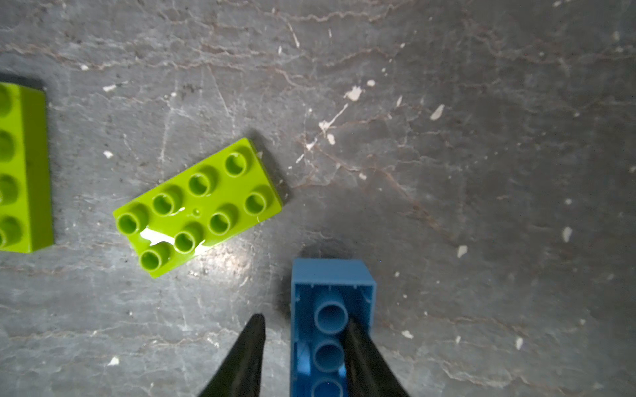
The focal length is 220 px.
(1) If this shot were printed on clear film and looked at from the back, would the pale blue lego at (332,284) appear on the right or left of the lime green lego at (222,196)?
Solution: Left
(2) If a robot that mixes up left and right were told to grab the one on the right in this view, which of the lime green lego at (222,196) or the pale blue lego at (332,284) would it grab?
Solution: The lime green lego
